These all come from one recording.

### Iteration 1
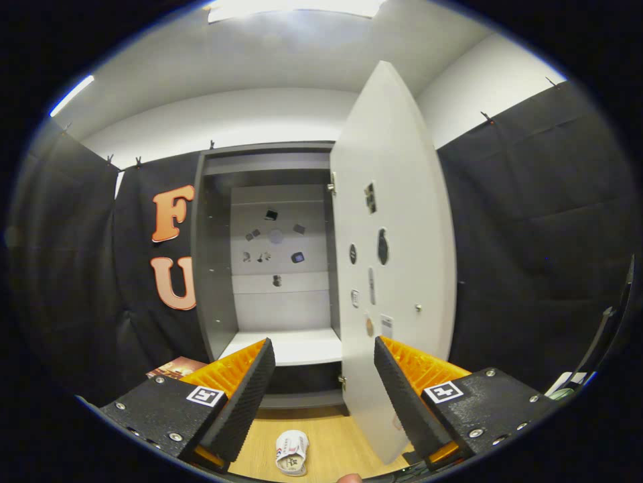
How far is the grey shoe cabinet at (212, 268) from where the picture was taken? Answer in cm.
53.3

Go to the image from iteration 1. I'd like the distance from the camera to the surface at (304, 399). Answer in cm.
47.4

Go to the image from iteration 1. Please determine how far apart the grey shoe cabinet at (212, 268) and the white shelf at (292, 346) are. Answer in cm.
33.6


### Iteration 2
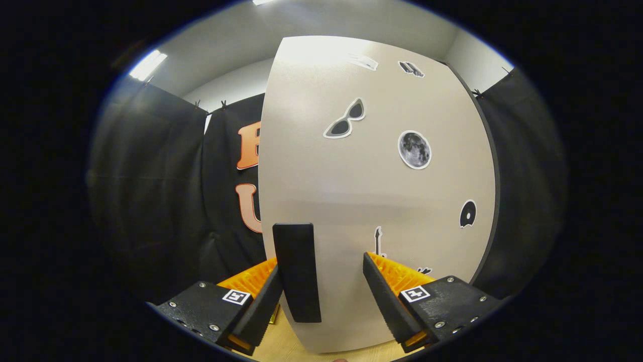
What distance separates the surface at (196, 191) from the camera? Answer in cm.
73.2

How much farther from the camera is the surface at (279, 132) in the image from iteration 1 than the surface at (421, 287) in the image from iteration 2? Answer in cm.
103.4

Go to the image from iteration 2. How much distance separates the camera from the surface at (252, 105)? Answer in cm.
78.8

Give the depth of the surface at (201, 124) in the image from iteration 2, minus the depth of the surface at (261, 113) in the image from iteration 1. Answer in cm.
-30.8

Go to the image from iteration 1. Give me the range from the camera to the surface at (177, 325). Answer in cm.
81.1

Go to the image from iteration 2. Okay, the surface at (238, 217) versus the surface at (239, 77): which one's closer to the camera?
surface at (238, 217)

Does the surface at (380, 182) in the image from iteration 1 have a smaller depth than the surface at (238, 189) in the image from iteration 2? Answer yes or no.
Yes

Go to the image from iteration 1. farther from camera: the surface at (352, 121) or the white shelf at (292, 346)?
white shelf at (292, 346)

